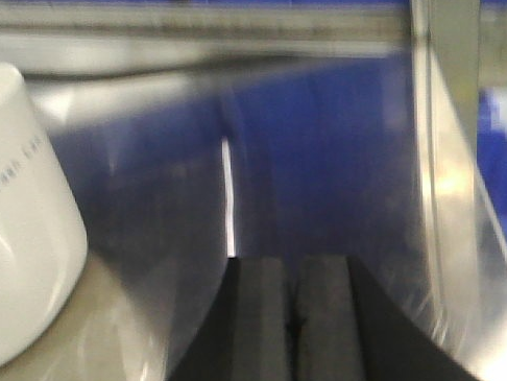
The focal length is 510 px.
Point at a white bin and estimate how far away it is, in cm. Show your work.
Position in the image: (6, 233)
Edge pixels: (23, 79), (23, 350)
Size in the image = 350 - 79 = 271 px
Actual size ≈ 12.8 cm
Depth = focal length · actual size / size in the image = 510 · 12.8 / 271 = 24.1 cm
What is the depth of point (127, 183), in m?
0.36
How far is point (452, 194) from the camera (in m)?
0.31
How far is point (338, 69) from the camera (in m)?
0.49
